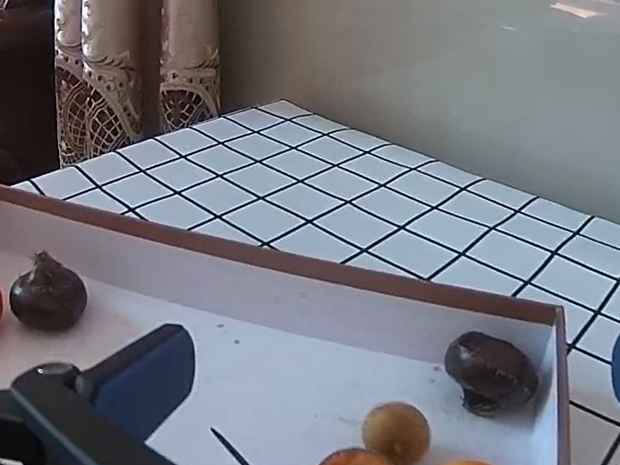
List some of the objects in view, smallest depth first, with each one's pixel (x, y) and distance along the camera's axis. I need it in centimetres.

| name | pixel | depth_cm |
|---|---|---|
| dark brown water chestnut | [493, 375] | 26.5 |
| dark brown water chestnut | [50, 296] | 28.4 |

